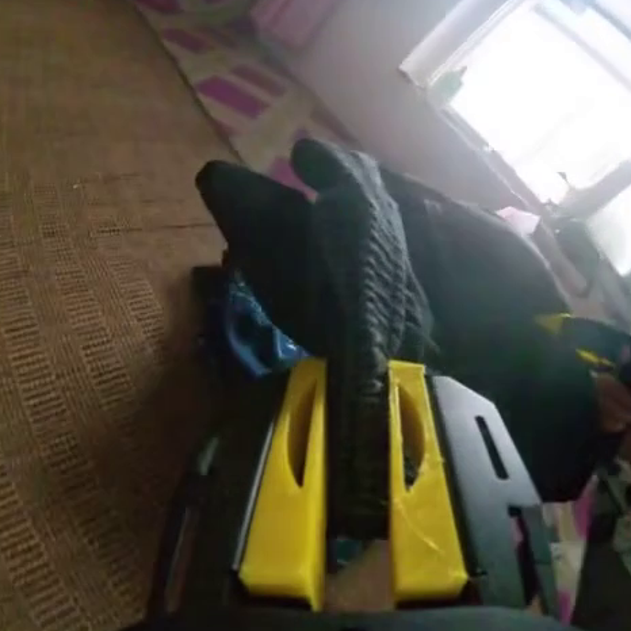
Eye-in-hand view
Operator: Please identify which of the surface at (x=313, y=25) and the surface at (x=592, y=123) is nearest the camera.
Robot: the surface at (x=592, y=123)
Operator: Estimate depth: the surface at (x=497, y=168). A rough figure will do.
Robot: about 100 centimetres
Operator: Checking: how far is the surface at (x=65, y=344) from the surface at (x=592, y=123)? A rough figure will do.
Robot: about 128 centimetres
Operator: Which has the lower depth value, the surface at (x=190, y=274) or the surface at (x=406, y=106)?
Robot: the surface at (x=190, y=274)
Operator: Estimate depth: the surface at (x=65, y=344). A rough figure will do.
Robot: about 31 centimetres
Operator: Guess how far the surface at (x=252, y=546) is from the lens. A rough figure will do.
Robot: about 6 centimetres
